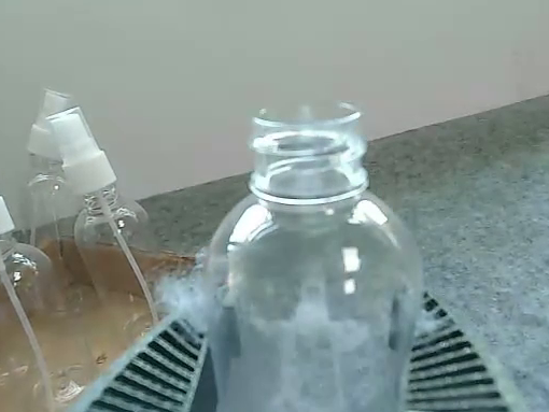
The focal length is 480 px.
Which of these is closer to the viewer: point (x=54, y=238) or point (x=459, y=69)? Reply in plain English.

Point (x=54, y=238), by the look of it.

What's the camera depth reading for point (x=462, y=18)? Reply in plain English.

Looks like 47.9 centimeters.

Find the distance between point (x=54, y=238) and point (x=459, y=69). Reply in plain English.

Looks like 41.2 centimeters.

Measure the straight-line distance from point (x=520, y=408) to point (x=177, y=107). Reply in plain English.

I'd say 39.5 centimeters.

